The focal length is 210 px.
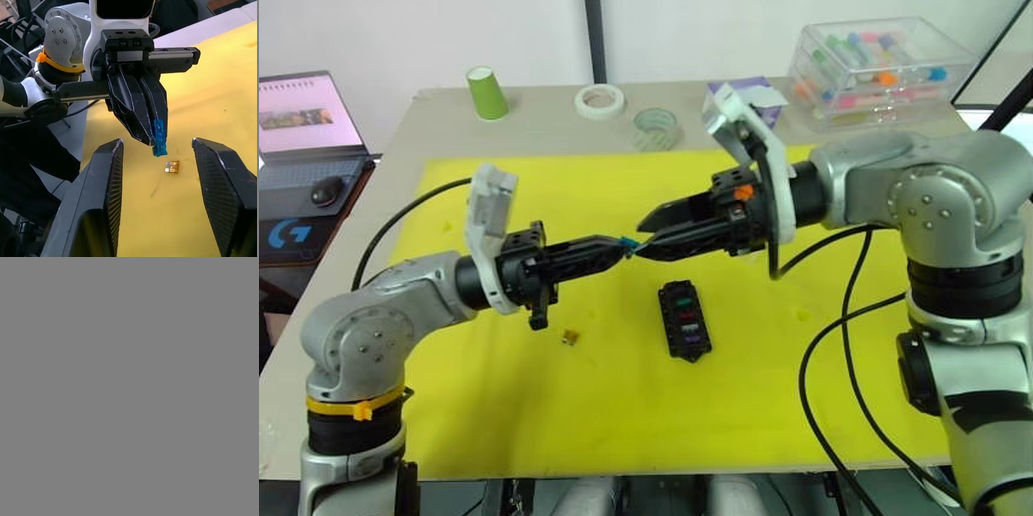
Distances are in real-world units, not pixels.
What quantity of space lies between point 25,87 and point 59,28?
0.427ft

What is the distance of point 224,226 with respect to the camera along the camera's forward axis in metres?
0.066

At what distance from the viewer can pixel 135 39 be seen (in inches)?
5.86

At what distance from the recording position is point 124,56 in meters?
0.149

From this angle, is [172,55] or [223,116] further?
[223,116]

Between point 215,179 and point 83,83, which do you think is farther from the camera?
point 83,83

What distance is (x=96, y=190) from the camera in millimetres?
63

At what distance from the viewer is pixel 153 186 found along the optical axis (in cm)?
27.7

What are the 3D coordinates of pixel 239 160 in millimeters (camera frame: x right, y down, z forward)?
(39, 11, 70)

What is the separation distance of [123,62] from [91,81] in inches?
1.19

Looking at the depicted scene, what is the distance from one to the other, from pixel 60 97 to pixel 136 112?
7.4 centimetres

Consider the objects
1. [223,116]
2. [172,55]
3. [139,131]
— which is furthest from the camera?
[223,116]

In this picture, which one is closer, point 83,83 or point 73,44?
point 83,83

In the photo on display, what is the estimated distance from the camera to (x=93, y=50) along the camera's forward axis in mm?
170

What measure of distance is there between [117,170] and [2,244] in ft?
0.917

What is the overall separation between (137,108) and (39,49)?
0.303 m

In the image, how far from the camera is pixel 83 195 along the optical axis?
0.063 meters

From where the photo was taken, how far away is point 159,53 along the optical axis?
0.153 m

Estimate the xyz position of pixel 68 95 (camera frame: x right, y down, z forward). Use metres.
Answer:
(-0.046, -0.025, 0.161)

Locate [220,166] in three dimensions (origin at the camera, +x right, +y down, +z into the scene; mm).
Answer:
(31, 13, 69)

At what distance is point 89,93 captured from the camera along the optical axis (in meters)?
0.163

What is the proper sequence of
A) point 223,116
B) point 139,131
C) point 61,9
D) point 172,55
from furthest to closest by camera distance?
point 223,116
point 61,9
point 172,55
point 139,131
